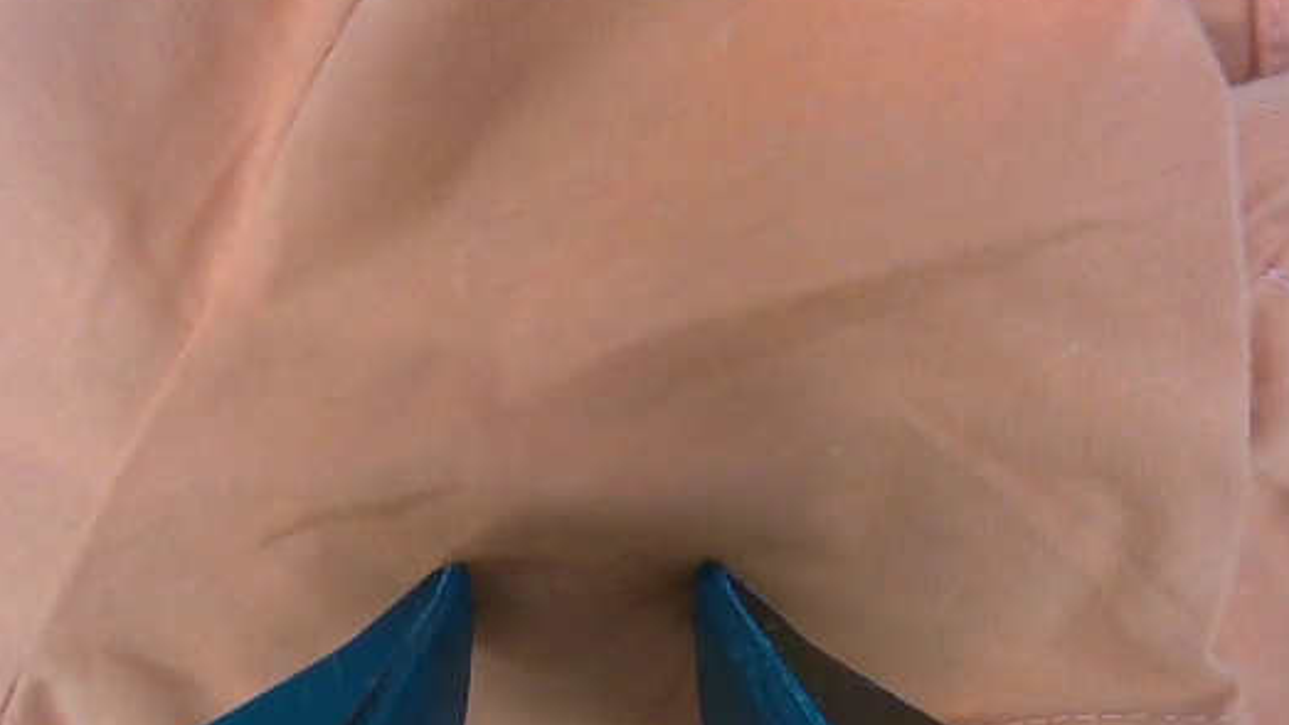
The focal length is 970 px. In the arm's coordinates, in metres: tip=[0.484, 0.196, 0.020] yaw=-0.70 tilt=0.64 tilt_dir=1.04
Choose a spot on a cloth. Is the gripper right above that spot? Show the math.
Cloth: at (861, 235)
Going straight down, the gripper lands at: (582, 581)
Gap right in the image ≈ 0.039 m
Gap up in the image ≈ 0.053 m
Image right, in the arm's axes = (cos(yaw), sin(yaw)) = (cos(-0.70), sin(-0.70)) = (0.765, -0.644)
Image up, in the arm's axes = (-sin(yaw), cos(yaw)) = (0.644, 0.765)
Move = gap right × image right + gap up × image up = 0.039 × (0.765, -0.644) + 0.053 × (0.644, 0.765) = (0.064, 0.015) m
Target = tip + move = (0.484, 0.196) + (0.064, 0.015) = (0.548, 0.211) m
Length of the move = √(0.064² + 0.015²) = 0.066 m
Lined up (within 0.02 m)? 0.066 ≥ 0.02, so no
